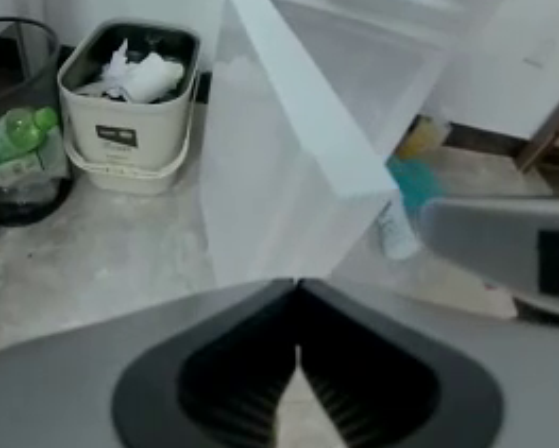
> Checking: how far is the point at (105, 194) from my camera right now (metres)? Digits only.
0.532
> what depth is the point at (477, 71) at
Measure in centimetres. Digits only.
64.6
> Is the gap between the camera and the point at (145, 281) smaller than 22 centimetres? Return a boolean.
False
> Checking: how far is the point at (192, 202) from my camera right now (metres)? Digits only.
0.566
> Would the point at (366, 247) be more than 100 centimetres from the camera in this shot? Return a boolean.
False
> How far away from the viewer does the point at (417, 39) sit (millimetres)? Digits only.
311
